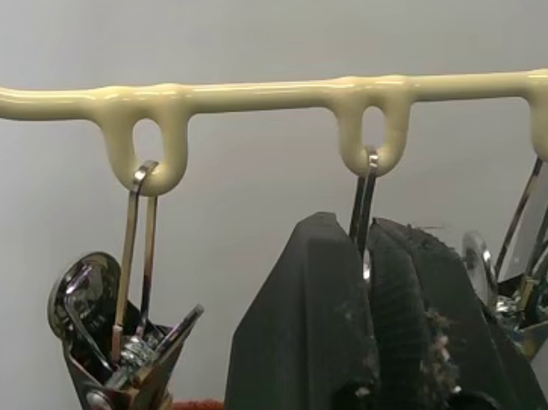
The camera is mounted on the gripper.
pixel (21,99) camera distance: 0.110 meters
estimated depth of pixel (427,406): 0.065 meters
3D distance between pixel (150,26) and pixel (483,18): 0.361 meters
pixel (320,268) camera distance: 0.078 meters
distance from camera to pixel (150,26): 0.580 meters
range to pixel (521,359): 0.067 meters
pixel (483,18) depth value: 0.649 meters
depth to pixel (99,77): 0.591 meters
